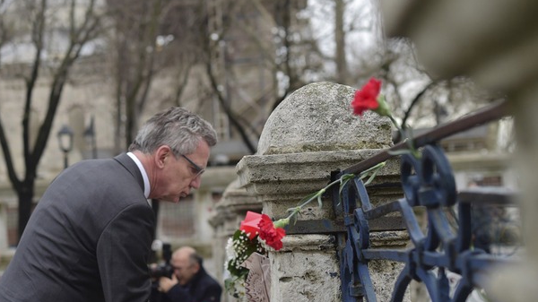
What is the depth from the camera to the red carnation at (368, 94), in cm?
193.4
